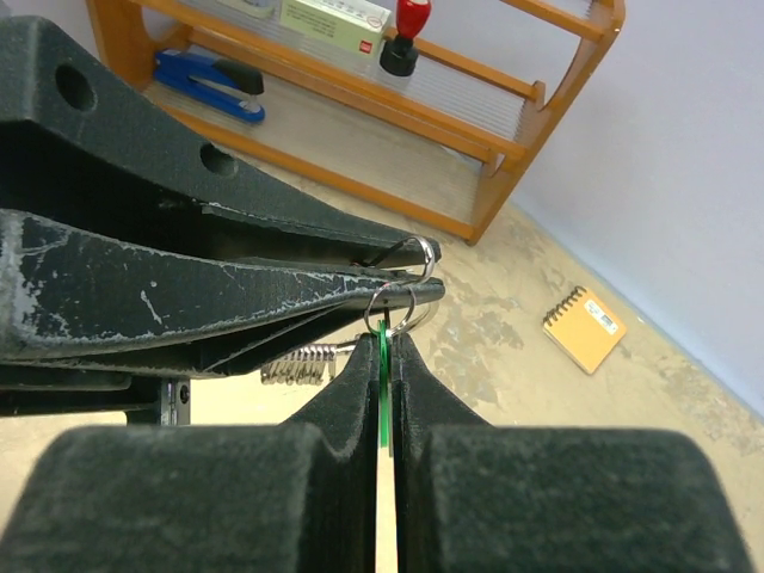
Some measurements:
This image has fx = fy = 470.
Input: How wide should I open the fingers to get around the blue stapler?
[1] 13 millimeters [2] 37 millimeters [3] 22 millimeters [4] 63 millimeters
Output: [4]
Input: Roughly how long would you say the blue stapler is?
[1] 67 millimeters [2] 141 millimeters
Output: [2]
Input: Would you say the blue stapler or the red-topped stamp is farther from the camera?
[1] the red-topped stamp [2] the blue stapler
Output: [2]
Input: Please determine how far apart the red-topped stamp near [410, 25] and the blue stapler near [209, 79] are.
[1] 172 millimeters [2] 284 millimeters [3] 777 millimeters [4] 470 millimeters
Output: [2]
